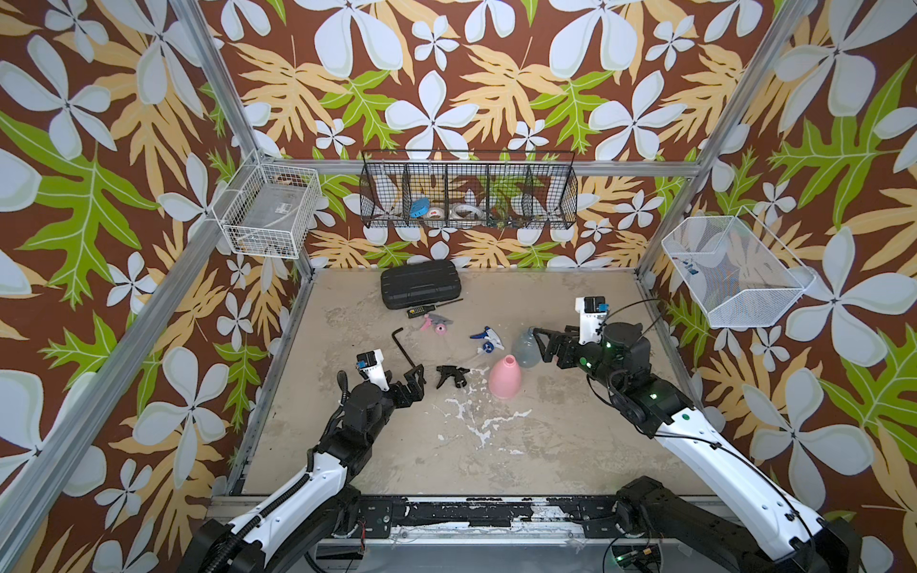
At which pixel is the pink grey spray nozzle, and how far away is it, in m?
(440, 323), 1.069 m
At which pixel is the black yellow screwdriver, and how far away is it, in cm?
(420, 311), 109.7 cm
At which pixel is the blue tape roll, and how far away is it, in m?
(418, 206), 0.989 m
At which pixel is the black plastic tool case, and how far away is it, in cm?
(425, 282), 111.4 cm
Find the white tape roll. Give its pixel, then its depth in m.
(467, 210), 1.005 m
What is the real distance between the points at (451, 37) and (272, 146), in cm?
52.9
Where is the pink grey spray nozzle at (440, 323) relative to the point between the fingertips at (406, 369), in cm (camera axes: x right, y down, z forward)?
7.1, -9.9, 22.5
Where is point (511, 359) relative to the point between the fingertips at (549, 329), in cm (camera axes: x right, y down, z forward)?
-6.8, 8.1, 9.4
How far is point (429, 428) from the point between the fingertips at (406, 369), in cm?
18.1
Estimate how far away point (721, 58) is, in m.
0.774
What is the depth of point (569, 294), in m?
1.175
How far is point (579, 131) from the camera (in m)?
0.895
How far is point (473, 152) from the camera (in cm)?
93.8
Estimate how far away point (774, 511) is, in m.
0.416
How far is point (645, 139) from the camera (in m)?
0.910
